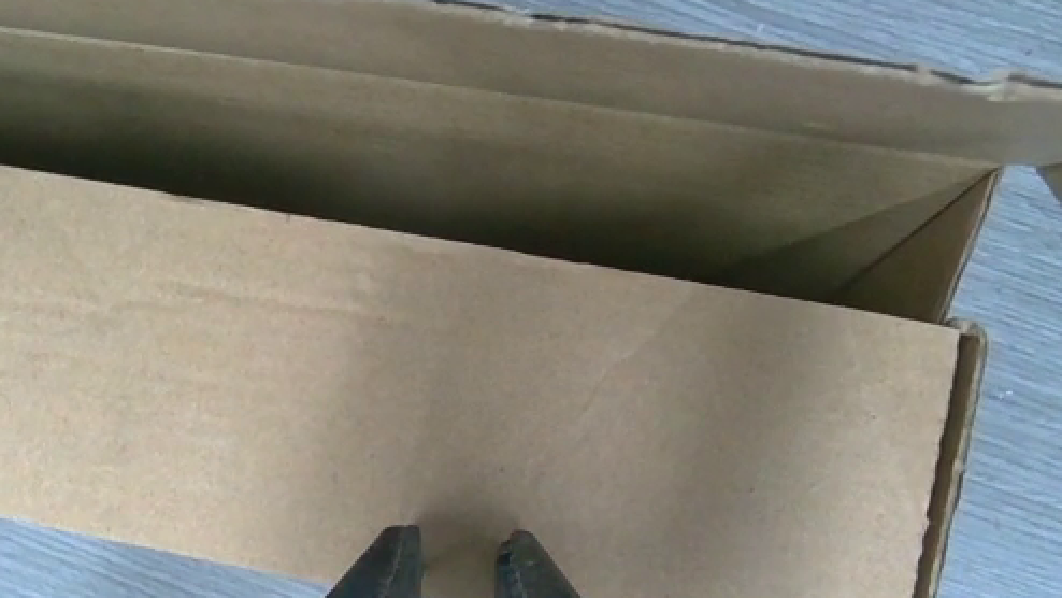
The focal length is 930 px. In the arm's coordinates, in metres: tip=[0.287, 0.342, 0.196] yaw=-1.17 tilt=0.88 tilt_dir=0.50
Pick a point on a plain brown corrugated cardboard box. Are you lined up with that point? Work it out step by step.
Plain brown corrugated cardboard box: at (484, 272)
Going straight down, the gripper lands at: (451, 551)
Offset right in the image ≈ 0.006 m
Offset up in the image ≈ 0.045 m
Image right, in the arm's axes = (cos(yaw), sin(yaw)) = (cos(-1.17), sin(-1.17)) = (0.390, -0.921)
Image up, in the arm's axes = (-sin(yaw), cos(yaw)) = (0.921, 0.390)
Move = offset right × image right + offset up × image up = 0.006 × (0.390, -0.921) + 0.045 × (0.921, 0.390) = (0.044, 0.012) m
Target = tip + move = (0.287, 0.342) + (0.044, 0.012) = (0.331, 0.354) m
Length of the move = √(0.044² + 0.012²) = 0.046 m
Lined up (within 0.02 m)? 0.046 ≥ 0.02, so no
